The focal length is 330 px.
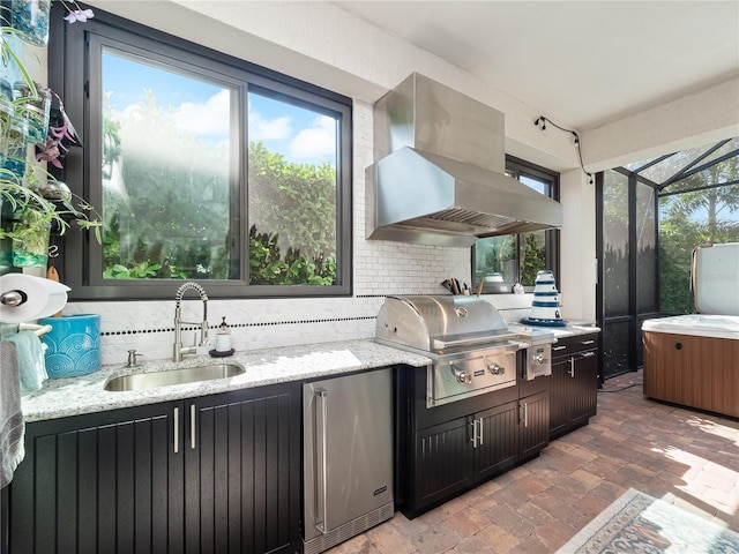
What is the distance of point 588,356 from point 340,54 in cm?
316

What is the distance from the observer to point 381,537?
5.54ft

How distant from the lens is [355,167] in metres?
2.51

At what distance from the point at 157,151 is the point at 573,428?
3.79m

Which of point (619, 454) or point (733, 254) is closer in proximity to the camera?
point (619, 454)

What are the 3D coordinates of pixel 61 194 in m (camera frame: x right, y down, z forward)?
(-1.28, -0.34, 1.37)

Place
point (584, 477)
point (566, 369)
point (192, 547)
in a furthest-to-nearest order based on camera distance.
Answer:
point (566, 369) → point (584, 477) → point (192, 547)

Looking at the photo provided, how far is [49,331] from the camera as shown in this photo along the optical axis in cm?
140

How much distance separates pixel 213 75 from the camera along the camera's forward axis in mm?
2039

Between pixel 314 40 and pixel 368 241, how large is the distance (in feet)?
4.45

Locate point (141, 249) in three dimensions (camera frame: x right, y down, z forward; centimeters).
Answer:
(-128, -15, 185)

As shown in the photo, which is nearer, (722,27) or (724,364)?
(722,27)

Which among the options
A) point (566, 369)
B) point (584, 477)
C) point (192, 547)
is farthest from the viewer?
point (566, 369)

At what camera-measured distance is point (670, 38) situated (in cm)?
251

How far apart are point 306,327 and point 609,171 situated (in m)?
4.53

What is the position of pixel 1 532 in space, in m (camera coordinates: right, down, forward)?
(-1.12, 0.78, 1.00)

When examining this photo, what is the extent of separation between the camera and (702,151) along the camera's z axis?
445cm

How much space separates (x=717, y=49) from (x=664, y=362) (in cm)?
289

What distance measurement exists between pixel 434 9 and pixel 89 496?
311 cm

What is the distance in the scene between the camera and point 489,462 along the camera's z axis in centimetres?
212

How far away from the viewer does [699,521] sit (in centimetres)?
179

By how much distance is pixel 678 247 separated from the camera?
16.0 ft

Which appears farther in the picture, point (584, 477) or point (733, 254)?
point (733, 254)
